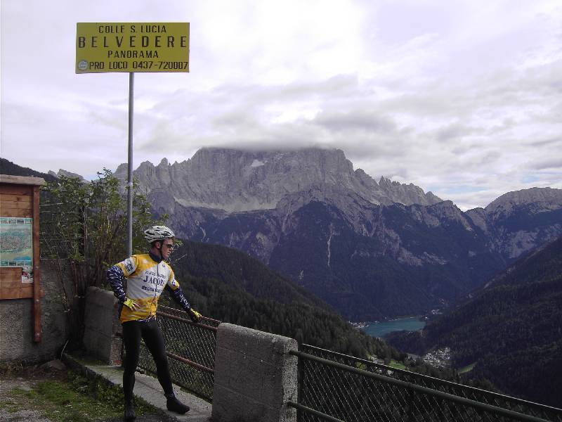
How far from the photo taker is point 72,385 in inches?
335

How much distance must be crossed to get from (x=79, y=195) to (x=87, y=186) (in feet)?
0.90

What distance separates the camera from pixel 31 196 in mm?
9523

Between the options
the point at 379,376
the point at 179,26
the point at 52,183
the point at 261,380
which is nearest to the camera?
the point at 379,376

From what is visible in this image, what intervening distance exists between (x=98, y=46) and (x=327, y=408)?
23.1 ft

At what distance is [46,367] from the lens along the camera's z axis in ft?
31.2

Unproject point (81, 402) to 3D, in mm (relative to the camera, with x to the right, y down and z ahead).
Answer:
(-2886, 2764, 7547)

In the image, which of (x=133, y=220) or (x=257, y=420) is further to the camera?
(x=133, y=220)

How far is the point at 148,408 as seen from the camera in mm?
7027

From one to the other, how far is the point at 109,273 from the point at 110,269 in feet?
0.20

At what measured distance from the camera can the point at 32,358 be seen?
9719 mm

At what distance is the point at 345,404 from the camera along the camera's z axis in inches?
248

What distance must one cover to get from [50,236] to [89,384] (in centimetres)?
332

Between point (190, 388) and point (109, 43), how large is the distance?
5952mm

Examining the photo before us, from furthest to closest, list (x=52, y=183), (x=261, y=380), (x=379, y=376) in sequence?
(x=52, y=183) → (x=261, y=380) → (x=379, y=376)

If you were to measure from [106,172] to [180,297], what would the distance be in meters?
5.22

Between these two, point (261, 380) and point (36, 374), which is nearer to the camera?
point (261, 380)

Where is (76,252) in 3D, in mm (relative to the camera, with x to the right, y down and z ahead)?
(-3969, 813, 10164)

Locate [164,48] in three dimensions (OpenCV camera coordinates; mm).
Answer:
(-1988, -2781, 8938)

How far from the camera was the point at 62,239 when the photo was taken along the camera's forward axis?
10344mm

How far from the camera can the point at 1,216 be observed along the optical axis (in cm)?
917

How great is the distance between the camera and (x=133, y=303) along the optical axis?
6.33 metres

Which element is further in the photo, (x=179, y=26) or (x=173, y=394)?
(x=179, y=26)
